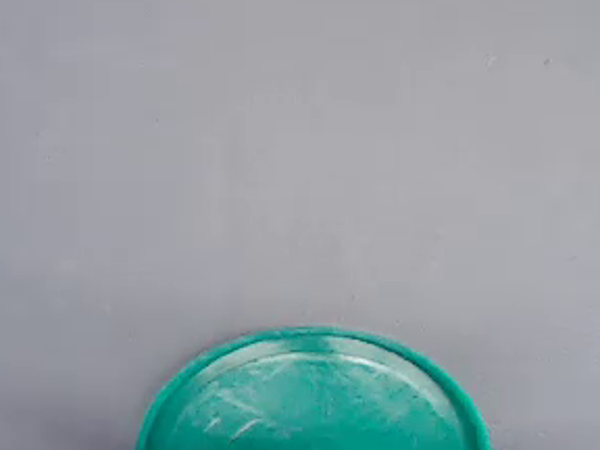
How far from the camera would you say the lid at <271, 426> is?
The lid at <271, 426> sits about 12.7 cm away.
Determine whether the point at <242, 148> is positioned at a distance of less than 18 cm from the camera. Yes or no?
Yes
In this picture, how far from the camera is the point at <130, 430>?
Roughly 13.3 cm from the viewpoint.
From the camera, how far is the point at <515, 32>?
I'd estimate 13.3 cm.
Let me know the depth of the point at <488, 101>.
Its depth is about 13.3 cm.
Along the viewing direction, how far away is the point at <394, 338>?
Its depth is about 13.2 cm.
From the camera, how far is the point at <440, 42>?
It's about 13.3 cm away.
